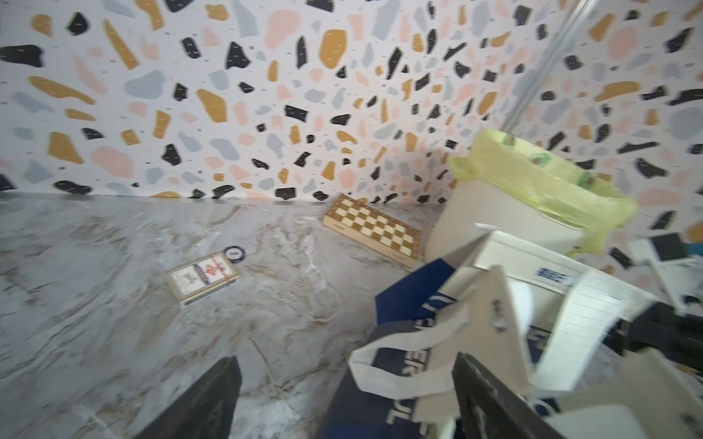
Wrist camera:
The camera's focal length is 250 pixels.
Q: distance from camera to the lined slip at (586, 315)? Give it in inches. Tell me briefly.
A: In camera coordinates, the lined slip at (586, 315) has a depth of 9.7 inches.
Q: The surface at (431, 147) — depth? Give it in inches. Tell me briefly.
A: In camera coordinates, the surface at (431, 147) has a depth of 29.2 inches.
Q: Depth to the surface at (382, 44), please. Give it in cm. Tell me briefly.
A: The surface at (382, 44) sits 50.8 centimeters from the camera.
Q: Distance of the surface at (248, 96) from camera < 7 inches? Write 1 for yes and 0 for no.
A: 0
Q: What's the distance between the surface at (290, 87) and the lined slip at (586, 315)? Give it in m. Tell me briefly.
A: As the crow flies, the surface at (290, 87) to the lined slip at (586, 315) is 0.545 meters.
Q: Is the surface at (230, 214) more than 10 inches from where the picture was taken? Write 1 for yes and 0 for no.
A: 1
